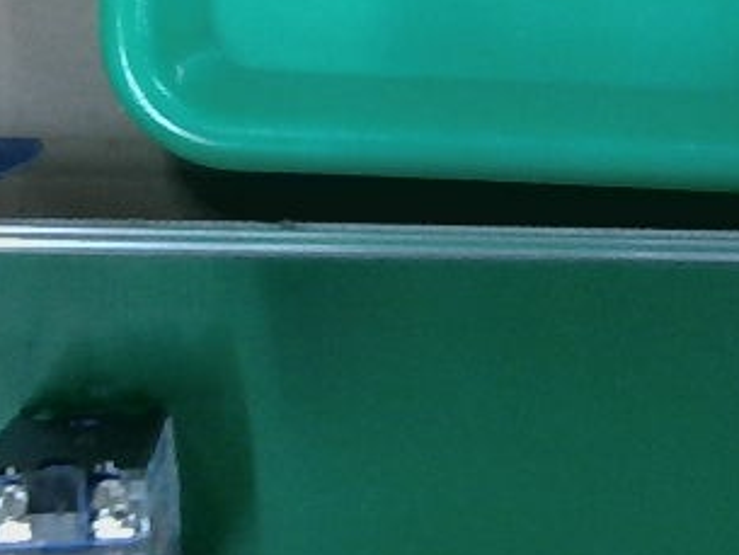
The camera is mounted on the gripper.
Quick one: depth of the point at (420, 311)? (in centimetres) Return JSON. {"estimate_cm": 20.6}
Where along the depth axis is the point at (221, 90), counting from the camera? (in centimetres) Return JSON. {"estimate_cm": 24.6}
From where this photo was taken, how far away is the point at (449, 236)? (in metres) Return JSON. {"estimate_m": 0.205}
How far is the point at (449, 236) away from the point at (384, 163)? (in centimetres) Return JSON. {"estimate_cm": 4.0}
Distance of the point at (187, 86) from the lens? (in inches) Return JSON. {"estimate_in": 9.5}
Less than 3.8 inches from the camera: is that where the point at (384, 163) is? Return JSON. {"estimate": false}
